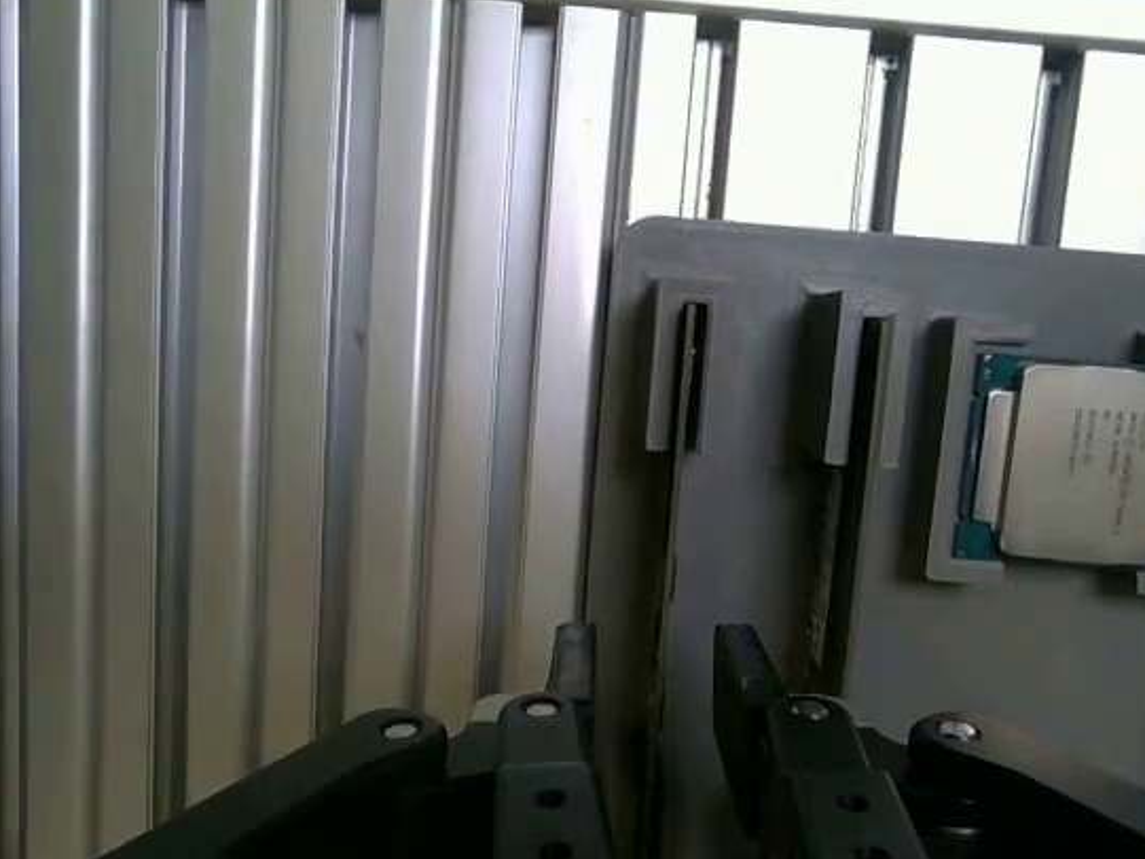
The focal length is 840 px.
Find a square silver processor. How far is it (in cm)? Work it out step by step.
Position in the image: (1099, 434)
Opposite edges: (1084, 562), (1109, 369)
Apparent span = √((1109 - 1084)² + (562 - 369)²) = 195 px
Real span ≈ 4.2 cm
Depth = focal length × real span / apparent span = 840 × 4.2 / 195 = 18.1 cm
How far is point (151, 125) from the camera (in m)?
0.195
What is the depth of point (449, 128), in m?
0.194
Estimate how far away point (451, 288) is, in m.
0.197
